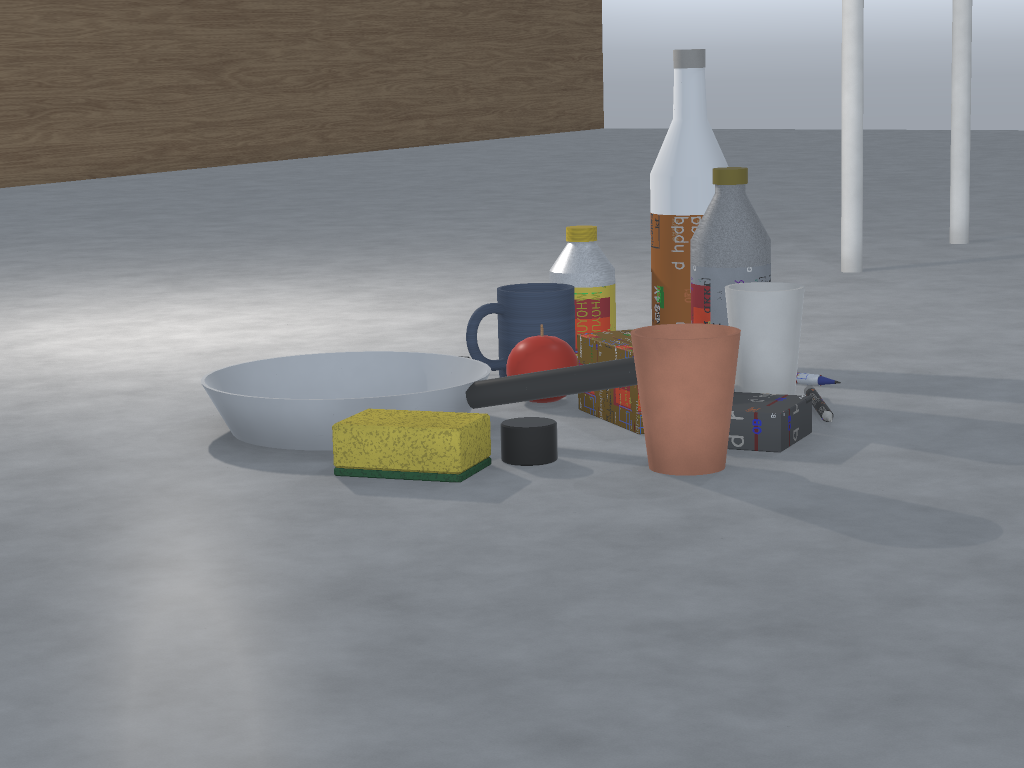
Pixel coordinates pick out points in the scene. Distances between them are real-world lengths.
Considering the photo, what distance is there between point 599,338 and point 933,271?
3.497ft

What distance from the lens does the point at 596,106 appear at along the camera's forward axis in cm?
681.7

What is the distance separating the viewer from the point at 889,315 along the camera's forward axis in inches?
87.72

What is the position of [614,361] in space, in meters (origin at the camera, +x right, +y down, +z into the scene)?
(0.079, -0.017, 1.546)

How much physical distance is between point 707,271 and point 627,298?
73.8 cm

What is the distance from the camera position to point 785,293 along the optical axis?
1611mm

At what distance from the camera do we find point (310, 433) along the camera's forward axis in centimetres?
156.1

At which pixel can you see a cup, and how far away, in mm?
(686, 394), 1431 mm

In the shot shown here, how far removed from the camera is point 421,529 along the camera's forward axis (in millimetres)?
1309

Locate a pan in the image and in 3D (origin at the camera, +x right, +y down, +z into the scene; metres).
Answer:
(377, 380), at (-0.119, -0.003, 1.760)

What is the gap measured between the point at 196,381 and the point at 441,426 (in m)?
0.52

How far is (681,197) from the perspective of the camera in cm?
184.6

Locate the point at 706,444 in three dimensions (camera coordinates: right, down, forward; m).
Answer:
(0.141, 0.044, 1.444)

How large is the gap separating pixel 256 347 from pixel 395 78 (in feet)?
12.66

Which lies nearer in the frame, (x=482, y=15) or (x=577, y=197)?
(x=577, y=197)

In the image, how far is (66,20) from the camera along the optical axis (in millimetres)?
4788

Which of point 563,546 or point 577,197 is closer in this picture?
point 563,546

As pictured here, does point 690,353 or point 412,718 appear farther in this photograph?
point 690,353

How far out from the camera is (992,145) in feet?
17.47
